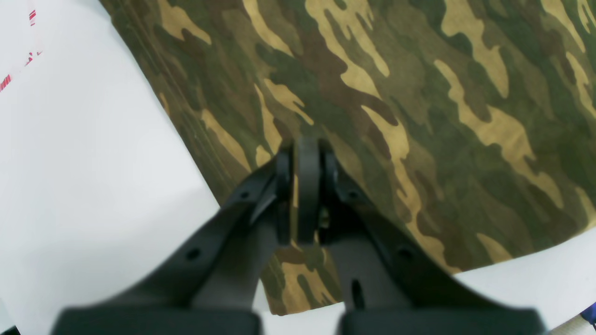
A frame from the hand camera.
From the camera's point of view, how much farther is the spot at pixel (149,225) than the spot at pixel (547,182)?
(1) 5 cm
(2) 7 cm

(1) 5 cm

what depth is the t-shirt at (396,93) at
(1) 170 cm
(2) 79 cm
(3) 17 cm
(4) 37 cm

(3) 17 cm

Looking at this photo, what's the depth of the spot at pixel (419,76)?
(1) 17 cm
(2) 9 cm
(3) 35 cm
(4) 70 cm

(1) 17 cm

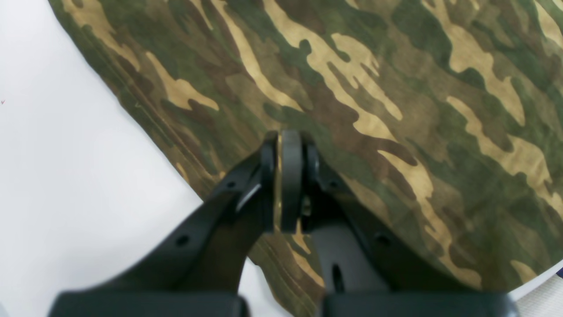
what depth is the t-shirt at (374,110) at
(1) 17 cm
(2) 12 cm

(1) 17 cm

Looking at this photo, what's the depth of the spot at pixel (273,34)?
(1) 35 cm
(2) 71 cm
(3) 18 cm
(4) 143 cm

(3) 18 cm

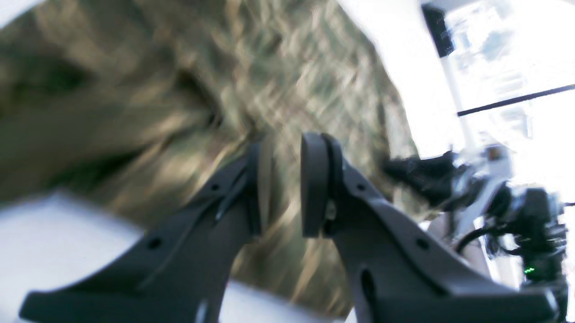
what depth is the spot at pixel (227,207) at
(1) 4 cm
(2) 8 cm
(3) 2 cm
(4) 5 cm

(2) 8 cm

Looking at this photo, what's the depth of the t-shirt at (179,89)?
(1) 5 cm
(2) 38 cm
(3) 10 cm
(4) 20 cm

(4) 20 cm

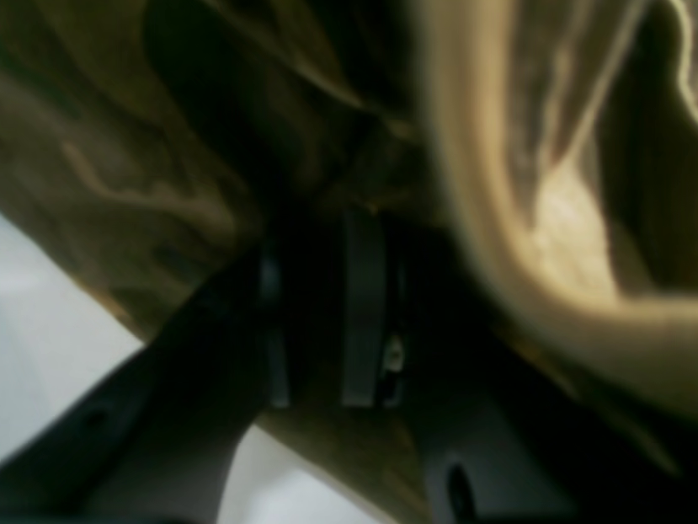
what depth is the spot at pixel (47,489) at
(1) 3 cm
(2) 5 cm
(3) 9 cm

(2) 5 cm

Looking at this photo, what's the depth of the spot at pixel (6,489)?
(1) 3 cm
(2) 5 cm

(2) 5 cm

